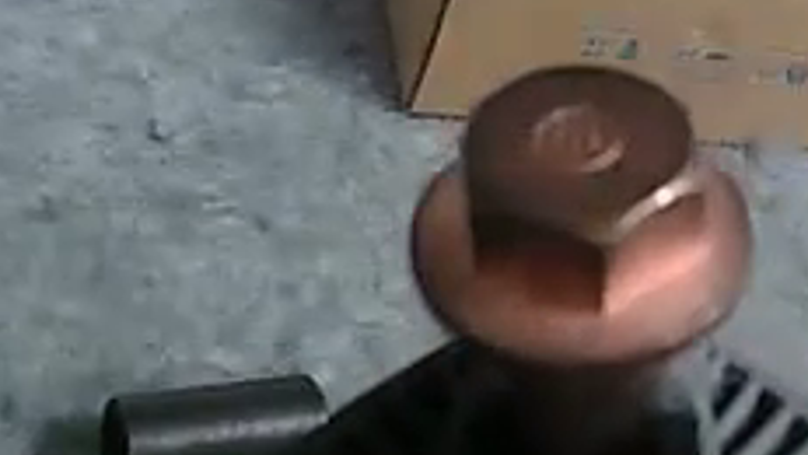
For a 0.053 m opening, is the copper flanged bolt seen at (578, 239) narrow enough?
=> Yes.
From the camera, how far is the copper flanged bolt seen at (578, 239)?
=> Approximately 0.098 m.
